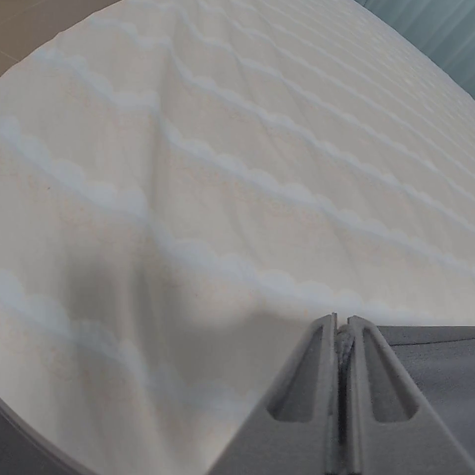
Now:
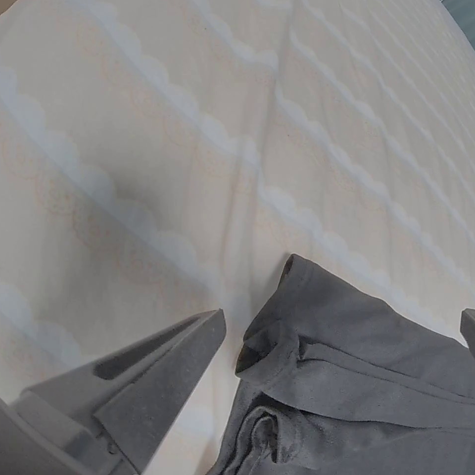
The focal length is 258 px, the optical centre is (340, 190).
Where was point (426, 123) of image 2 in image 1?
[383, 161]
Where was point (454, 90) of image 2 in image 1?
[404, 100]
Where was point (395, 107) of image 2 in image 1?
[338, 163]
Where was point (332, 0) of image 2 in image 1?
[225, 54]
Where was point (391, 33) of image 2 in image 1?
[311, 65]
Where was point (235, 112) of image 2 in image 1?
[114, 297]
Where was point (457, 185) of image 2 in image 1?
[442, 219]
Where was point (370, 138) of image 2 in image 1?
[315, 230]
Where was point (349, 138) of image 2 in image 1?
[284, 248]
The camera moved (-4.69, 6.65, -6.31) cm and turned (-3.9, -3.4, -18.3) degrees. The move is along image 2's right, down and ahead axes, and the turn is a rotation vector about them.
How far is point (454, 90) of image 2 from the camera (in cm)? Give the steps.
Match in image 1: (404, 100)
Lens distortion: too large to triangulate
Depth by eye ≈ 52.9 cm
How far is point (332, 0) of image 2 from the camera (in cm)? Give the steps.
Match in image 1: (225, 54)
Lens distortion: too large to triangulate
Depth by eye ≈ 31.5 cm
